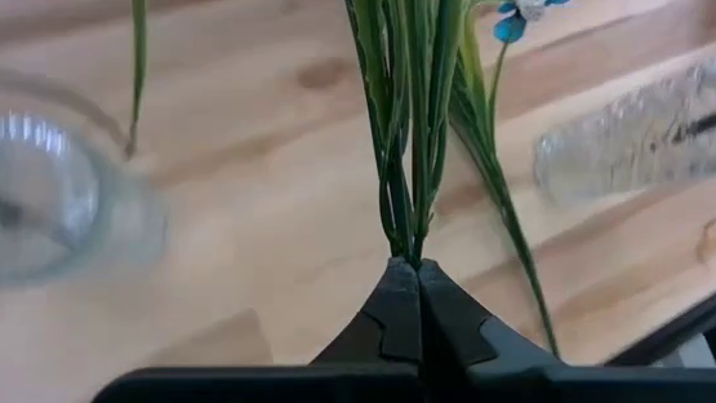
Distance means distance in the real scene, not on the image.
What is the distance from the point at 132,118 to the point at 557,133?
0.897 ft

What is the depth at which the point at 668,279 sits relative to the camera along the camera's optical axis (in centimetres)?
30.2

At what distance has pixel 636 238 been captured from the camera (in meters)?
0.30

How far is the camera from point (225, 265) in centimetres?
24.0

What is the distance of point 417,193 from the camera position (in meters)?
0.10

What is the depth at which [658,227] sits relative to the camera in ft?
1.00

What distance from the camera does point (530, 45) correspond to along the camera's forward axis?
0.994 feet

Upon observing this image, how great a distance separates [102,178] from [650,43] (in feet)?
1.33

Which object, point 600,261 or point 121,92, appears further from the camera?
point 600,261

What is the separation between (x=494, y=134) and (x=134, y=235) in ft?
0.77

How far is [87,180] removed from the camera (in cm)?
23.2

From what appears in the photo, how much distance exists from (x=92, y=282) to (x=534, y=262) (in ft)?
0.88

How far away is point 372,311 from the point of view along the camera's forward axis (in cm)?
7.6

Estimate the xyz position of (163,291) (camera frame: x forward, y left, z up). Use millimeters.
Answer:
(232, 106, -49)

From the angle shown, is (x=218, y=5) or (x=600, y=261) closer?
(x=218, y=5)

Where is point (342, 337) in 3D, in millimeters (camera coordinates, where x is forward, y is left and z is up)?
(67, 2, -22)

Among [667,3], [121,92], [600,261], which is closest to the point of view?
[121,92]

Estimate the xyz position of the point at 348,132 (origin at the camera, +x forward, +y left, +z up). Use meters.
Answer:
(0.266, 0.005, 0.043)

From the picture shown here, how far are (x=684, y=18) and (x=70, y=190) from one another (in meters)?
0.47

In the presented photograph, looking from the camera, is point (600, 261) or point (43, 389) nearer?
point (43, 389)

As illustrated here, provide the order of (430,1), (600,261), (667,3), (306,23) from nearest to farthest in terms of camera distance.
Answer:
(430,1), (306,23), (600,261), (667,3)

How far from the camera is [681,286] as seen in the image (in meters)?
0.30

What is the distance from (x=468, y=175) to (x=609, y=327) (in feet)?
0.49
